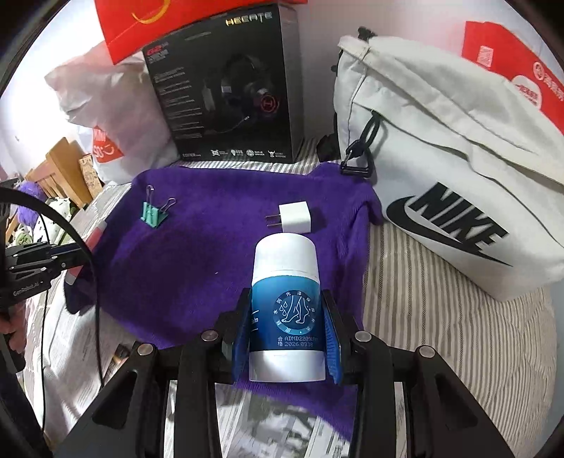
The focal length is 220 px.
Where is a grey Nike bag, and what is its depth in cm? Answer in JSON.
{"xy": [429, 178], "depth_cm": 14.5}
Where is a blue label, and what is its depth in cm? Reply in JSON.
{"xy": [286, 317], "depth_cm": 8.7}
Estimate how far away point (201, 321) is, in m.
0.18
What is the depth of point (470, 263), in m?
0.16
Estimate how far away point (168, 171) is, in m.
0.28
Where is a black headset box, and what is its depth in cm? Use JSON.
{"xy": [226, 75], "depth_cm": 20.8}
